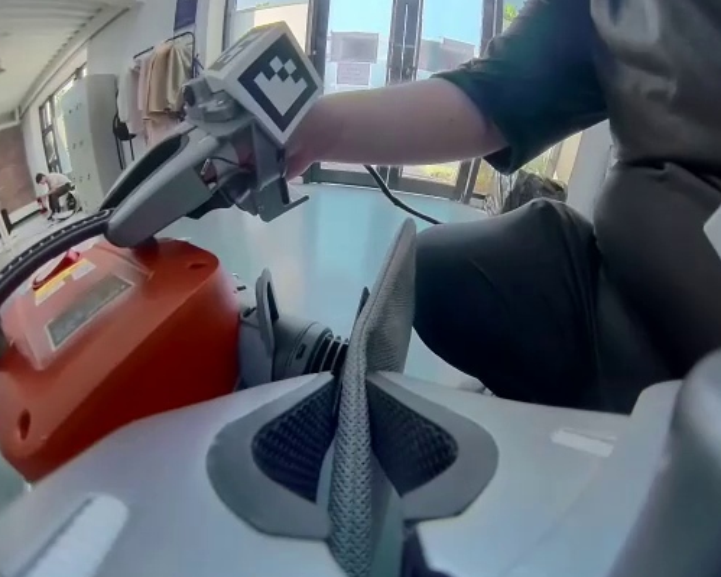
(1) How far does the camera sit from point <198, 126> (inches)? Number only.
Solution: 4.5
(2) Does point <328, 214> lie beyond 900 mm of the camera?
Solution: yep
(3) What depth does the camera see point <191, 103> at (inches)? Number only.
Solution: 4.2
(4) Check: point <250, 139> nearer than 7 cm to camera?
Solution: nope
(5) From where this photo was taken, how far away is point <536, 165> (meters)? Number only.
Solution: 1.795
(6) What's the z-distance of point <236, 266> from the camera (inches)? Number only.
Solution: 34.3
